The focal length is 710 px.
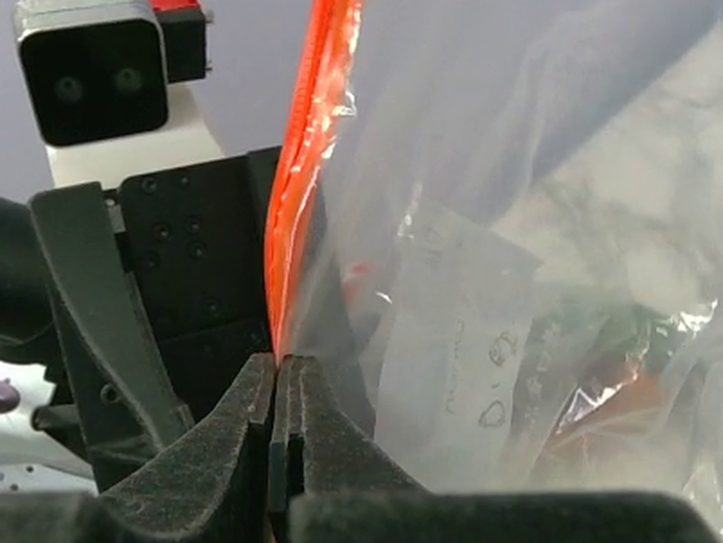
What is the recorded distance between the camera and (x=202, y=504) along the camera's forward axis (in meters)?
0.07

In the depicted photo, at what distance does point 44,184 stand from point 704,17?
63.2 cm

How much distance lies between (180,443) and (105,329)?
9.4 centimetres

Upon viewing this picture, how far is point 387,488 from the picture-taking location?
77 millimetres

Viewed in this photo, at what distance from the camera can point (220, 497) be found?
0.07 metres

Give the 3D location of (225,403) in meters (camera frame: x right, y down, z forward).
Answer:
(-0.021, 0.021, 0.110)

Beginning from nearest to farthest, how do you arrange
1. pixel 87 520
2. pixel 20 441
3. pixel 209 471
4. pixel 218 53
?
pixel 87 520 → pixel 209 471 → pixel 20 441 → pixel 218 53

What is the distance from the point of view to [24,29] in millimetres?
195

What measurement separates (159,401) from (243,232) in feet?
0.23

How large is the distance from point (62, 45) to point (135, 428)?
114 millimetres

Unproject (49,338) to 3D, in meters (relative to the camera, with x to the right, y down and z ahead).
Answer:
(-0.130, 0.028, 0.285)

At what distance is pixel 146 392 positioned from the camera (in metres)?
0.17

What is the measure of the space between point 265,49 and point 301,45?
3.3 cm

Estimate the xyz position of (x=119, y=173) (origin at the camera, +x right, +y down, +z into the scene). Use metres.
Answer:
(-0.078, -0.032, 0.224)

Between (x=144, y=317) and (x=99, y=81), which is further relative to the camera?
(x=99, y=81)

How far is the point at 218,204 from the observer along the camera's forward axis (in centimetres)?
21.8

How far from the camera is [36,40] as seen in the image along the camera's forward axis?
19.7cm

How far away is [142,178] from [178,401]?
75 millimetres

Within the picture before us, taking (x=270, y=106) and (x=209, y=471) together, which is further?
(x=270, y=106)

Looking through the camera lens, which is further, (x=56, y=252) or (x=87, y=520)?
(x=56, y=252)

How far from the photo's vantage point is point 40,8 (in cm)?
20.3

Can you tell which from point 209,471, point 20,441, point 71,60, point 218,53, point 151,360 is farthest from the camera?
point 218,53

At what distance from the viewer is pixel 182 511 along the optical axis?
0.07m
